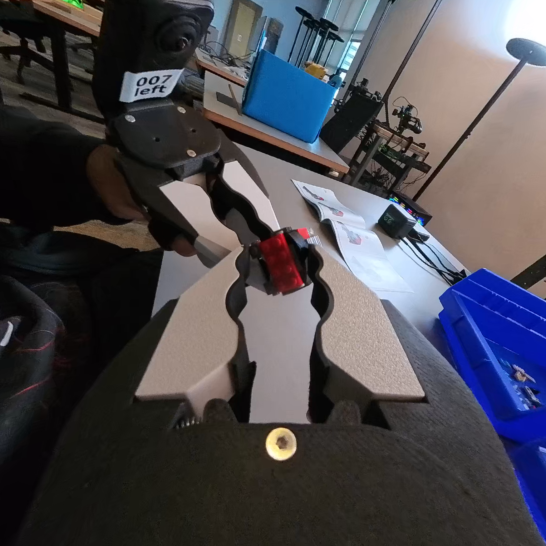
Order pixel [448, 17] and pixel [490, 199] by distance to the camera: which is closest? Pixel [490, 199]
how much further back is pixel [507, 276] compared to pixel [121, 402] 7.1 feet
how far away is pixel [200, 25] from the camera in this shot 0.4 feet
